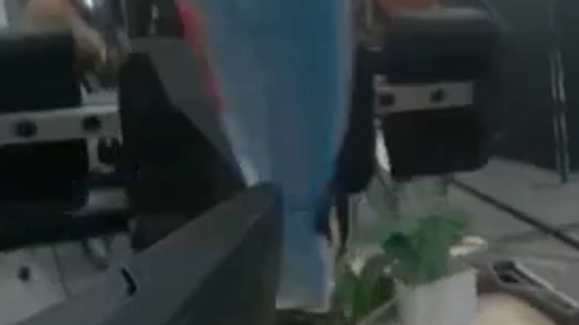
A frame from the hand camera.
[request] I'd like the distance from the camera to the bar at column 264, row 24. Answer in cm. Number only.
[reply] 13.4
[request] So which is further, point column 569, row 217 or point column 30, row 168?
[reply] point column 569, row 217
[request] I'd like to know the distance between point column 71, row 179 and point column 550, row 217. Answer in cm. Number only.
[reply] 357.9
